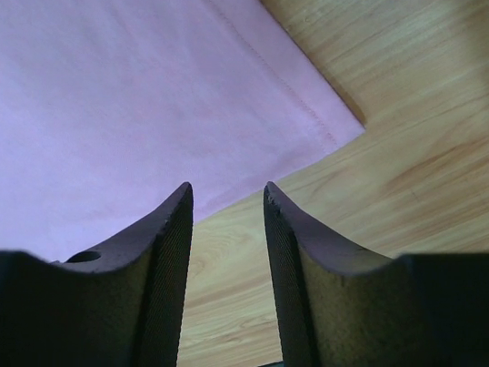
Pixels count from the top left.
the pink cloth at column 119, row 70 L-R distance from jaws ... left 5.7 cm
fingertip plane to the pink cloth ... 6.7 cm
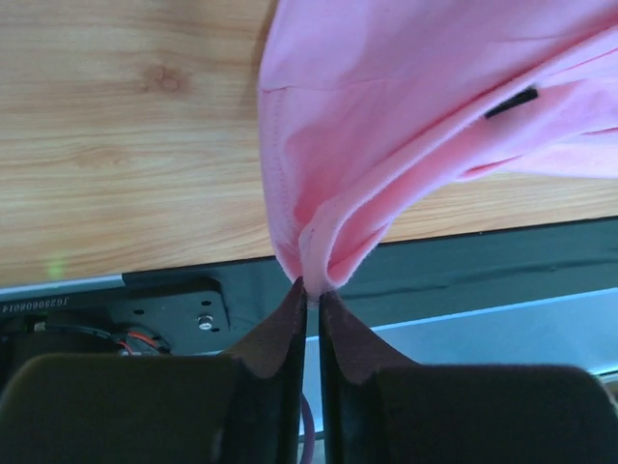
the pink cloth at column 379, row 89 L-R distance from jaws ... right 2.5 cm
fingertip plane to the pink cloth ... 5.5 cm
